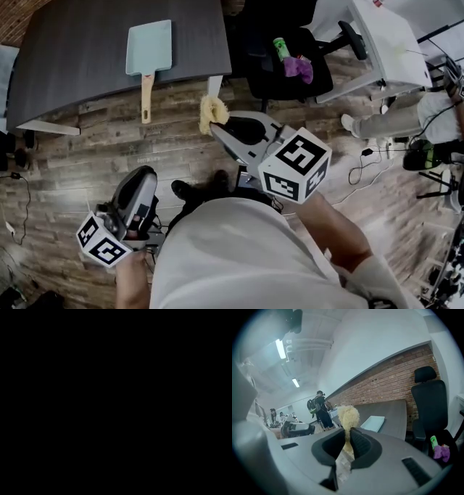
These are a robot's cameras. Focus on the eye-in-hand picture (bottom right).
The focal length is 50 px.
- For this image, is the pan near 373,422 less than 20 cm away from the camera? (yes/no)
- No
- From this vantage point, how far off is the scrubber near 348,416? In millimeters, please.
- It's 107 mm away.
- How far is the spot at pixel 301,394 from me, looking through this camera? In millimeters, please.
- Estimated at 3491 mm.
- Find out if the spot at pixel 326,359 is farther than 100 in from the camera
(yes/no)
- No
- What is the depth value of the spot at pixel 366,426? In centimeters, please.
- Close to 50 cm.
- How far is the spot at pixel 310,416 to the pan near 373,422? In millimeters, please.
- Around 4443 mm, point to point.
